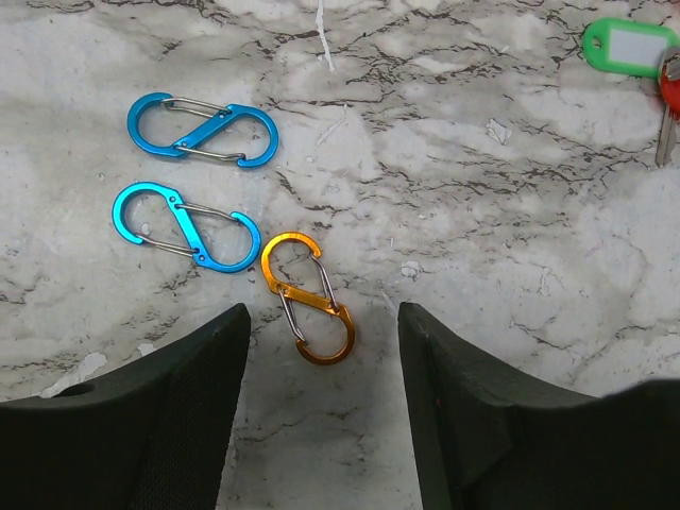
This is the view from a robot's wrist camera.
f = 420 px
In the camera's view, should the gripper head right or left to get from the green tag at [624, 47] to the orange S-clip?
left
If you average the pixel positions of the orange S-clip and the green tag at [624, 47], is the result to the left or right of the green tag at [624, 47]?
left
